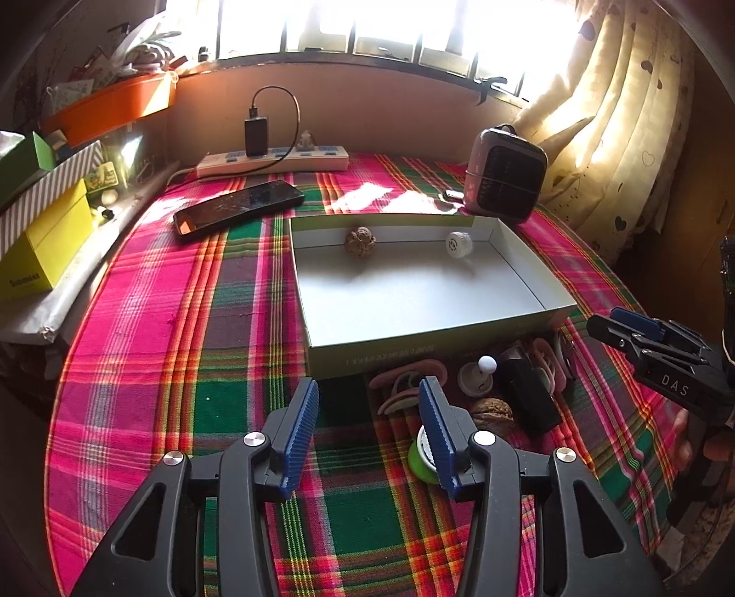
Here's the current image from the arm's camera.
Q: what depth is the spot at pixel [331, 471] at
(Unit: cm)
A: 13.8 centimetres
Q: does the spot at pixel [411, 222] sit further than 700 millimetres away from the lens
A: no
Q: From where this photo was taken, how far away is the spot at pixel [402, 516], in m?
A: 0.124 metres
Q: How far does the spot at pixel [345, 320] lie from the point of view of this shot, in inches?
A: 8.2 inches
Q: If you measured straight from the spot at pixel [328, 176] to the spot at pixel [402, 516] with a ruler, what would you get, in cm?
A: 43.0 centimetres
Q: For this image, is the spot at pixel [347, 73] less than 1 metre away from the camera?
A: yes
